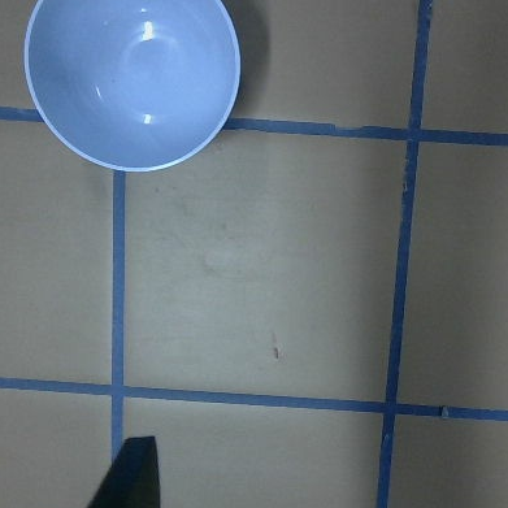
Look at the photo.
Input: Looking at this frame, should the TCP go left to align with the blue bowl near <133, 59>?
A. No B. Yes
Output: B
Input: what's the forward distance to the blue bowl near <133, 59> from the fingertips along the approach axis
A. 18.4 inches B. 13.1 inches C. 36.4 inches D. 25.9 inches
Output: B
